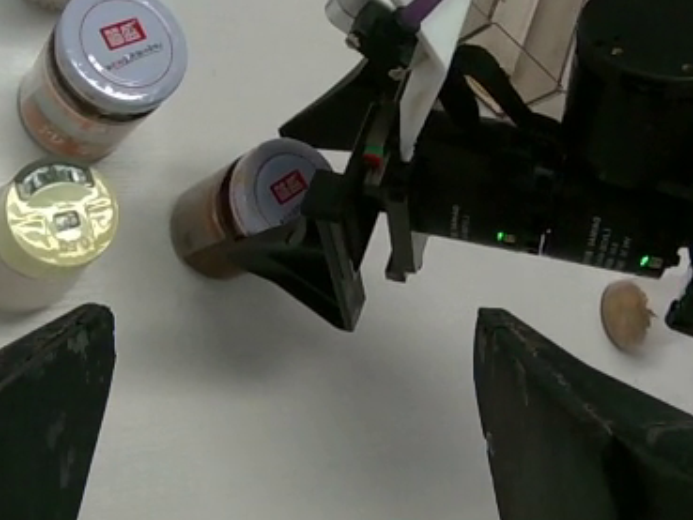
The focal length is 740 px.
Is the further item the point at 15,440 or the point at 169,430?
the point at 169,430

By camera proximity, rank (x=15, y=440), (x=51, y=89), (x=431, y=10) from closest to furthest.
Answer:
(x=15, y=440), (x=431, y=10), (x=51, y=89)

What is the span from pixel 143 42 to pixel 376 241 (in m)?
0.235

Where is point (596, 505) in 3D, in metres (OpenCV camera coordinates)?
(0.028, 0.028, 0.086)

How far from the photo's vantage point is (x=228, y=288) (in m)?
0.451

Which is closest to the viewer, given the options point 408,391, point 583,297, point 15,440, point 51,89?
point 15,440

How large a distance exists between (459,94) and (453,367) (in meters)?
0.278

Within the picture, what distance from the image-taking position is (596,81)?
0.249 m

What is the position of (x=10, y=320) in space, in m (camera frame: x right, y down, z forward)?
(-0.175, 0.031, 0.377)

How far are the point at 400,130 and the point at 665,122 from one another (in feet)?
0.310

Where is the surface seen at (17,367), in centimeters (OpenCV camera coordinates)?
(-4.8, 1.6, 10.5)

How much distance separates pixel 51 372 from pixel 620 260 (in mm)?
249

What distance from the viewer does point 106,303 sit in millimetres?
407

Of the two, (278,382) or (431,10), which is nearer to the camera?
(431,10)

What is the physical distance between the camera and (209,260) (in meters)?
0.418

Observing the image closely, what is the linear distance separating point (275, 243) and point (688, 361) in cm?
52.3

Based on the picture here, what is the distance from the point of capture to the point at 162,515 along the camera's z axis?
0.406m

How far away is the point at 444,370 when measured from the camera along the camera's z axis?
0.538 m

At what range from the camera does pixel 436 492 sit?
515 mm

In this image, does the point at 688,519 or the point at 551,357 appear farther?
the point at 551,357

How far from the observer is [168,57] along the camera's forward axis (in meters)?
0.349

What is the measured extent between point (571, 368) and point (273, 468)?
0.366 metres

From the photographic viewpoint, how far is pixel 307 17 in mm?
522
